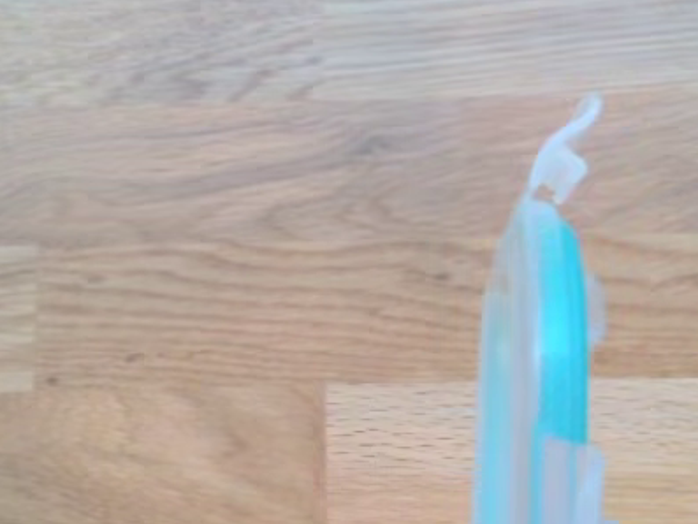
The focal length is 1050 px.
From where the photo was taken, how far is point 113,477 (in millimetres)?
360

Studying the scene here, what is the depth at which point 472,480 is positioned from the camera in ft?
1.178

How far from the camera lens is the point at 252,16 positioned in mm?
376

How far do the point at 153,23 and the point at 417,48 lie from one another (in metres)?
0.095

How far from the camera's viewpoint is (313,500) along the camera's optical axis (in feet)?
1.184

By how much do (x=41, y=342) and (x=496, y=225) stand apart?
163 millimetres

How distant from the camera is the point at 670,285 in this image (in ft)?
1.215

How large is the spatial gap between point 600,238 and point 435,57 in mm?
87

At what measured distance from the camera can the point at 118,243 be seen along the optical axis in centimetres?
36.7

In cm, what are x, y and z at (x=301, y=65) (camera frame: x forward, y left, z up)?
(37.4, 1.7, 7.0)

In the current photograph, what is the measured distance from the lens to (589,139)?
1.228ft

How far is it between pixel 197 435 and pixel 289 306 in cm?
5.3

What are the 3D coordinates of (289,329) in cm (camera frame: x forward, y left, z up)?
(36.6, 2.1, -2.3)

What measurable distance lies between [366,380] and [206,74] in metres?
0.122

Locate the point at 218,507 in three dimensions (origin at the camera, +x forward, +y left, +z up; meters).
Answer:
(0.360, 0.044, -0.083)

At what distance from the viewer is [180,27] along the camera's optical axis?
1.229 feet

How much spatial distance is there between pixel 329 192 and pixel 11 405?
0.430 feet

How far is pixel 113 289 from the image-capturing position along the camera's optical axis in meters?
0.366
